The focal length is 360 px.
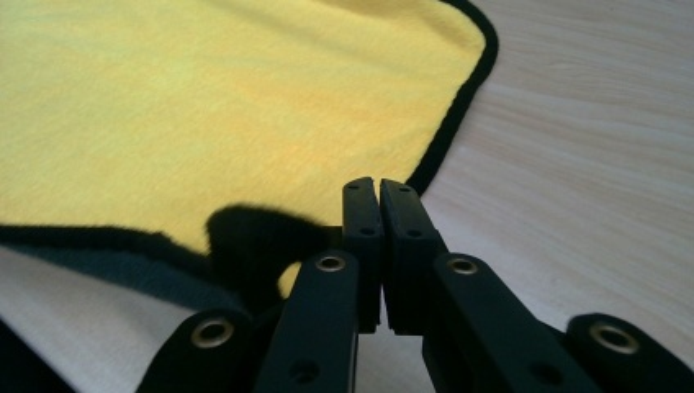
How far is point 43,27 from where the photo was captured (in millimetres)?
261

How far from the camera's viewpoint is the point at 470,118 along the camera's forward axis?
8.10 inches

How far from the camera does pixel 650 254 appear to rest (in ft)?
0.510

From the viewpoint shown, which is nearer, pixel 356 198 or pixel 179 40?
pixel 356 198

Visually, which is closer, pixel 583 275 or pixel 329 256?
pixel 329 256

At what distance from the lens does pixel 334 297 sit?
2.42 inches

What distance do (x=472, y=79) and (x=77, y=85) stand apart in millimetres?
249

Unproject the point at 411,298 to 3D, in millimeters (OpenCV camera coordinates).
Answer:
(14, 22, 78)

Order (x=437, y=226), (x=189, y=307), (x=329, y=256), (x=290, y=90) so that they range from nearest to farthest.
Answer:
(x=329, y=256) → (x=189, y=307) → (x=437, y=226) → (x=290, y=90)

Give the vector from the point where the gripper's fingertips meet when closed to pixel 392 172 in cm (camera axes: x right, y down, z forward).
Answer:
(1.5, -1.9, 7.1)

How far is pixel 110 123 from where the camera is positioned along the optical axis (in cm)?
20.3

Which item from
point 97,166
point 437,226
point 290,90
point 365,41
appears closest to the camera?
point 437,226

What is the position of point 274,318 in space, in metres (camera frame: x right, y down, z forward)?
(-0.013, 0.022, 0.064)

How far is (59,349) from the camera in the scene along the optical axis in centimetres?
13.5

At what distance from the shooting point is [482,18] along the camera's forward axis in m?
0.270

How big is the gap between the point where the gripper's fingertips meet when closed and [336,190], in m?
0.066

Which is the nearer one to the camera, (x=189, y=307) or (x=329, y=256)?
(x=329, y=256)

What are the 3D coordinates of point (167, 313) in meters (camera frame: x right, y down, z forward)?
(-0.071, 0.046, 0.140)

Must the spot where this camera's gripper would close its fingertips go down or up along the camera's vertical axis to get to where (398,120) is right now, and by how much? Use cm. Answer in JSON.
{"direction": "up", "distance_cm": 5.0}

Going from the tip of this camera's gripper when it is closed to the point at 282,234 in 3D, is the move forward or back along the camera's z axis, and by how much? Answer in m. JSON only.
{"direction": "forward", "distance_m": 0.046}

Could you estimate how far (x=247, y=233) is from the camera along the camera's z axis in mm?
159

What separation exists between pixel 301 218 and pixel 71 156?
135 millimetres

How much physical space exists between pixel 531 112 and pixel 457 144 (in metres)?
0.055

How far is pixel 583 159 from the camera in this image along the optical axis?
7.38 inches

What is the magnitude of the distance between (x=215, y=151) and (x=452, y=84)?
0.149m

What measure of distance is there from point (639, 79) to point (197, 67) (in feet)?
0.940

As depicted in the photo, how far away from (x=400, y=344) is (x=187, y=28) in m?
0.260
